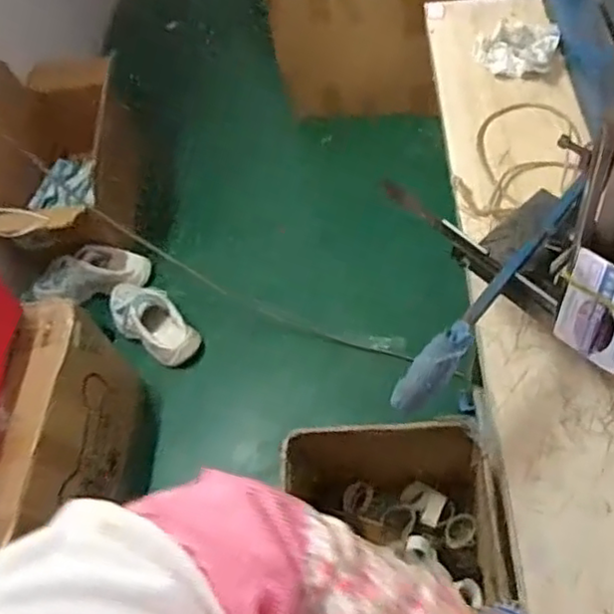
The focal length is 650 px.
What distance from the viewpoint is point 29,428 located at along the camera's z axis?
105.9cm

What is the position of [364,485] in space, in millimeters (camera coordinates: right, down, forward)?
(111, 306, 1132)

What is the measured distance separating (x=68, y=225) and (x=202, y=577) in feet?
4.10

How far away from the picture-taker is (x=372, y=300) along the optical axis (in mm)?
1331

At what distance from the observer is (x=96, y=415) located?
3.843 feet

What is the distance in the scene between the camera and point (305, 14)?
1547mm

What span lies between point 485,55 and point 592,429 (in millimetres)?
477

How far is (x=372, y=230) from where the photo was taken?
1.36 metres

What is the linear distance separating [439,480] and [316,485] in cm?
21.2

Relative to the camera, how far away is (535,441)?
49.7 cm

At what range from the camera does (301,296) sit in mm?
1401

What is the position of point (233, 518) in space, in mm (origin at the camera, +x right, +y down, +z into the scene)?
(-30, 97, 315)

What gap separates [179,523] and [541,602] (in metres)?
0.28

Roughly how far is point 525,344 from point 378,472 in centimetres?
64.0

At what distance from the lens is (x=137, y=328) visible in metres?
1.40

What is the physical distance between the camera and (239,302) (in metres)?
1.44

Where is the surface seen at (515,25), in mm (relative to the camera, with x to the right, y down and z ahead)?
(255, -341, 731)

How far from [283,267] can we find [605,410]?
0.99 metres
